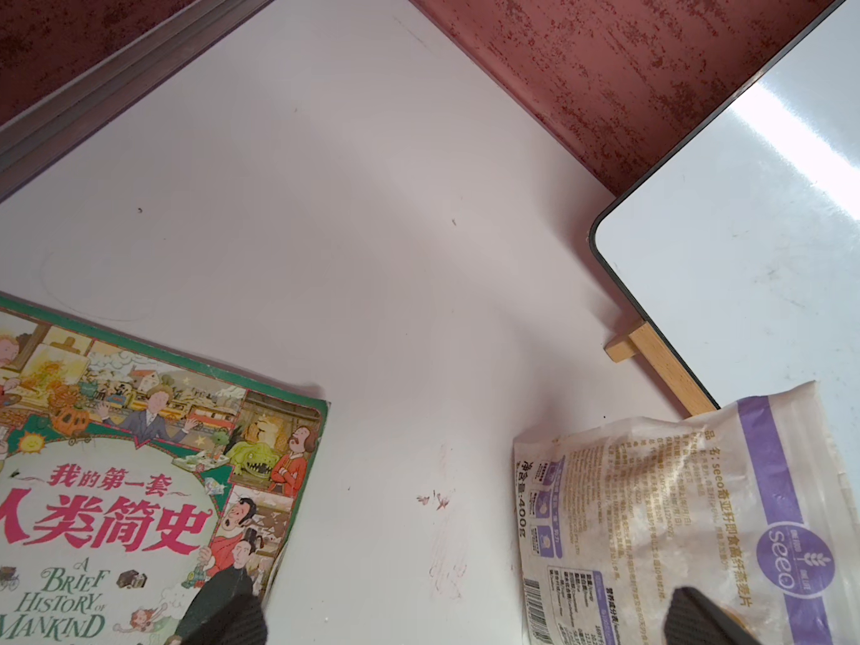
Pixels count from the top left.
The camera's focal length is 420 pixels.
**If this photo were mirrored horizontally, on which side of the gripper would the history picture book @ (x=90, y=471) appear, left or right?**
Right

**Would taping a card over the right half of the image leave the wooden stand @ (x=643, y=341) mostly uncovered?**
No

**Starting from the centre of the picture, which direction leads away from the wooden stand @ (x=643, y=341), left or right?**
Left

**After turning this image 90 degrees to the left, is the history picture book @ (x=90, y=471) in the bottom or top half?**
Bottom

